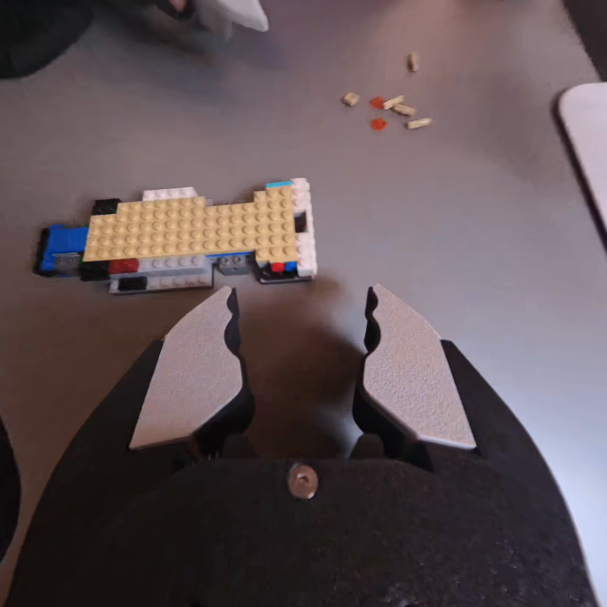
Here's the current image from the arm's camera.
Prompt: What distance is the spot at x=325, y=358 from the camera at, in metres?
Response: 0.153 m

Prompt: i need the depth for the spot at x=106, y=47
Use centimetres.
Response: 23.5 cm

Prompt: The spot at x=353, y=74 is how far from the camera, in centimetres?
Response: 21.6 cm

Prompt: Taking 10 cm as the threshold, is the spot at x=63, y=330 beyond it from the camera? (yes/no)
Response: yes

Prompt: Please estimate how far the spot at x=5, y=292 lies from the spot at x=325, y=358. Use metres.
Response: 0.216 m

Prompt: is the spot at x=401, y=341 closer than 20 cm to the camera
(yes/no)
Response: yes

